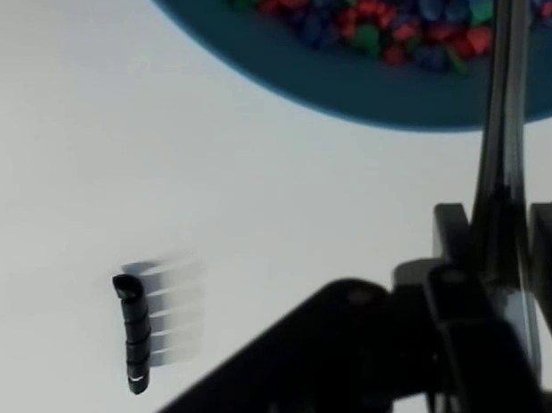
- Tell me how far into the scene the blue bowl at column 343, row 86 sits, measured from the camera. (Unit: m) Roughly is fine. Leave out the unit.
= 0.17
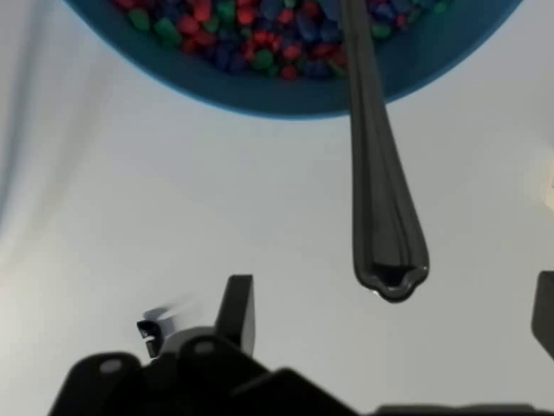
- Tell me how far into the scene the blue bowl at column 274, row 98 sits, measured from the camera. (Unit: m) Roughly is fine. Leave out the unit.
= 0.19
